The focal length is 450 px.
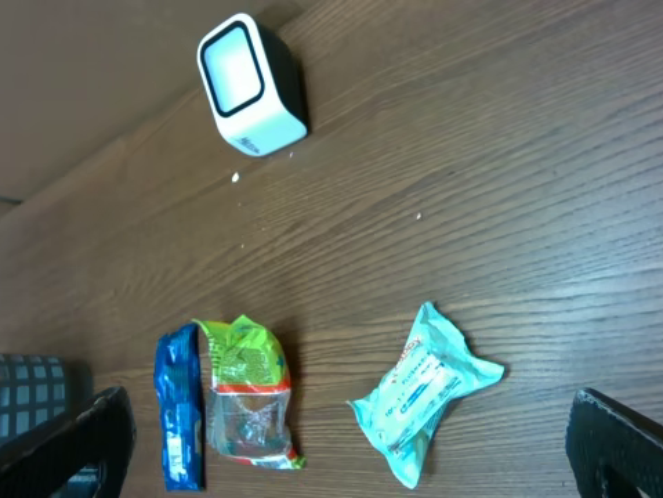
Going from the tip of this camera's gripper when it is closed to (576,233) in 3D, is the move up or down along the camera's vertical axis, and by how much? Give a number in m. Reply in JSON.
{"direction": "up", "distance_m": 0.046}

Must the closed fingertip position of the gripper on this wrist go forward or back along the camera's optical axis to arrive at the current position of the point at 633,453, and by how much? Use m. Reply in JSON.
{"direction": "back", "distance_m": 0.023}

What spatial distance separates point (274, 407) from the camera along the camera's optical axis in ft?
1.433

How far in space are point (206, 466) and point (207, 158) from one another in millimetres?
381

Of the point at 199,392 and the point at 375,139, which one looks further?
the point at 199,392

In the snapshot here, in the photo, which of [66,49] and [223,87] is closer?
[223,87]

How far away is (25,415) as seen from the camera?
0.632 meters

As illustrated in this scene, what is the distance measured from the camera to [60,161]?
838mm

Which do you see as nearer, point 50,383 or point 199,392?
point 199,392

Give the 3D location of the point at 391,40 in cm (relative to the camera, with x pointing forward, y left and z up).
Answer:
(45.3, -6.2, 21.2)

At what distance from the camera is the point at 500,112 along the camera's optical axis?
0.376m

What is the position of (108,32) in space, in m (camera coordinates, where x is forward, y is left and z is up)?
(0.551, 0.271, 0.264)

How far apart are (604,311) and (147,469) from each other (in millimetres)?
563

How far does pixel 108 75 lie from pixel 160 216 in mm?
205

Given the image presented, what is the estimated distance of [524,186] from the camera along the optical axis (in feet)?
1.167

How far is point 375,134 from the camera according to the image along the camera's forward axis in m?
0.449

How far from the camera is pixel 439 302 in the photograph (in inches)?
15.10

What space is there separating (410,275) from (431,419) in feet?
0.402

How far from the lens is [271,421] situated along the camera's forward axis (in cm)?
43.6

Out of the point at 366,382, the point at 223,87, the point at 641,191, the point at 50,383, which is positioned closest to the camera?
the point at 641,191

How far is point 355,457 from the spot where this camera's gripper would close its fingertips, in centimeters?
35.3

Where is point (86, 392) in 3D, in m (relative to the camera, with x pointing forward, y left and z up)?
(0.694, 0.373, -0.218)

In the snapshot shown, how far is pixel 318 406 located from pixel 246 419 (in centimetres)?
7.1

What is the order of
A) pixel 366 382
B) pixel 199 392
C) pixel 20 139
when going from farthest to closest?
1. pixel 20 139
2. pixel 199 392
3. pixel 366 382

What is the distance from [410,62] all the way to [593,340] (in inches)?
11.74

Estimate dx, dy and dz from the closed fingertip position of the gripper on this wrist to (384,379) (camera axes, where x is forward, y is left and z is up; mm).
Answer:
(271, -41, -72)

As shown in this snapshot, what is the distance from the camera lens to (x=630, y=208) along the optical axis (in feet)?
1.017
